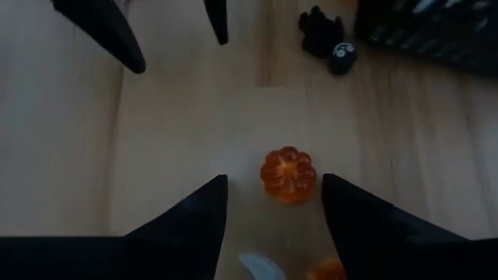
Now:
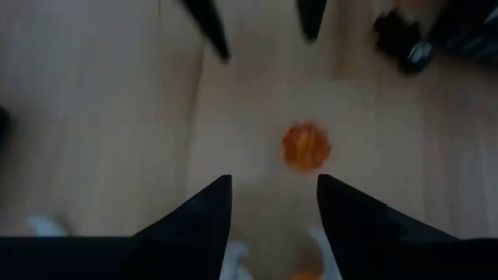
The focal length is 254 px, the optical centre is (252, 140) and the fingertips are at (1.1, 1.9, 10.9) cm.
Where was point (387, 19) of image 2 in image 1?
[311, 15]
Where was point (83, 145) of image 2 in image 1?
out of view
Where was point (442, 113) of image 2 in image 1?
[376, 113]
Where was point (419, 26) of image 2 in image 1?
[342, 20]
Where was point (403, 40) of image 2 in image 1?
[327, 37]
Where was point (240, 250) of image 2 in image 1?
out of view
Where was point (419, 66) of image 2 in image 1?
[346, 66]
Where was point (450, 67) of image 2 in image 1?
[380, 58]
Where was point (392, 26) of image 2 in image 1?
[316, 22]
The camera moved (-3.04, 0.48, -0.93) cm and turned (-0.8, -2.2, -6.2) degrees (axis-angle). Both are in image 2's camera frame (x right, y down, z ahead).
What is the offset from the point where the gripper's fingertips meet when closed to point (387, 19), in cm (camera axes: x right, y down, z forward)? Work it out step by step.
In image 1: (311, 15)
Lens distortion: small
Corrected for the turn = (311, 15) rotated by (0.8, 2.2, 6.2) degrees = (335, 17)
Shift in x = 335 − 387 = -52 px
Pixels from centre = 335 − 252 = 83 px
Depth = (focal length × move right − pixels from centre × move ahead) ÷ shift = (254 × (-3.04) − 83 × (-0.93)) ÷ (-52) = (-772.16 − (-77.19)) ÷ (-52) = -694.97 ÷ (-52) = 13.4 cm
Right of the camera = (x − centre x) × depth ÷ focal length = (387 − 252) × 13.4 ÷ 254 = 7.1 cm
Down from the camera = (y − centre y) × depth ÷ focal length = (19 − 140) × 13.4 ÷ 254 = -6.4 cm
Offset = (right, down, depth) − fingertips = (7.1, -6.4, 13.4) − (1.1, 1.9, 10.9) = (6.0, -8.3, 2.5) cm
Between the fingers? no
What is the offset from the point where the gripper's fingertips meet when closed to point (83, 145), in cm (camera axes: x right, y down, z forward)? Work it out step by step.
In image 1: out of view, so can't triangulate
Estimated depth ≈ 13.4 cm
Right of the camera = (x − centre x) × depth ÷ focal length = (83 − 252) × 13.4 ÷ 254 = -8.9 cm
Down from the camera = (y − centre y) × depth ÷ focal length = (145 − 140) × 13.4 ÷ 254 = 0.3 cm
Offset = (right, down, depth) − fingertips = (-8.9, 0.3, 13.4) − (1.1, 1.9, 10.9) = (-10.0, -1.6, 2.5) cm
Between the fingers? no
